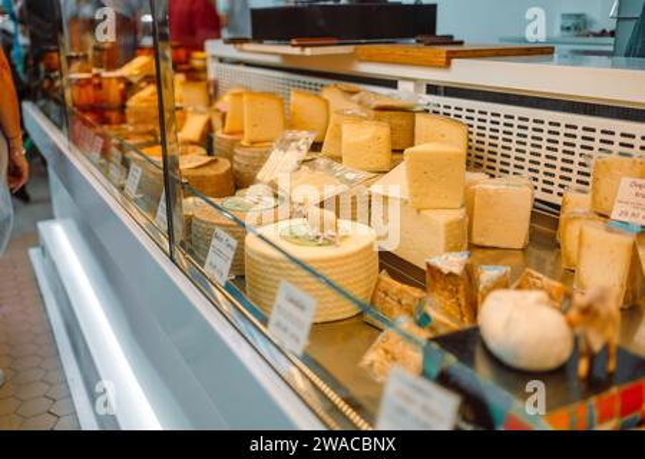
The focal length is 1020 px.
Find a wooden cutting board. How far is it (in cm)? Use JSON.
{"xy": [443, 53], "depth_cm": 202.4}
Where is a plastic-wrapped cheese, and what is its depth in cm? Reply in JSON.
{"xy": [525, 330], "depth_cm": 116.7}
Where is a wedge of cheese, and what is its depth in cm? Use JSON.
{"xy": [605, 260], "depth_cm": 146.3}
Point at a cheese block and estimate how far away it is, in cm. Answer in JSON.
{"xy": [317, 257], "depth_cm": 145.2}
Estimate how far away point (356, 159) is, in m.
1.966
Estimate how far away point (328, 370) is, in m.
1.370
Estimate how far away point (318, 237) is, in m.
1.528
